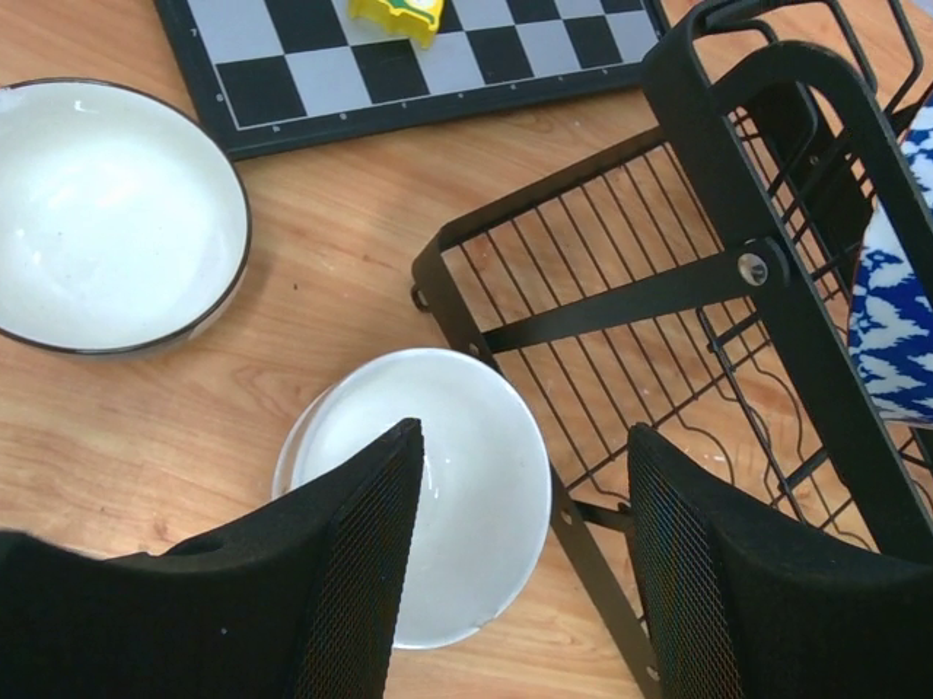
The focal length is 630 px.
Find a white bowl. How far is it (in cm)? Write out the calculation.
Location: (79, 224)
Opposite edges: (62, 351), (93, 81)
Apparent size = sqrt((93 - 62)^2 + (351 - 81)^2) = 272 px
Physical size: about 11.0 cm
Distance = focal length * physical size / apparent size = 630 * 11.0 / 272 = 25.5 cm
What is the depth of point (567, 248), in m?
0.401
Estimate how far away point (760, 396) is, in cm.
43.8
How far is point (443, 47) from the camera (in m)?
0.366
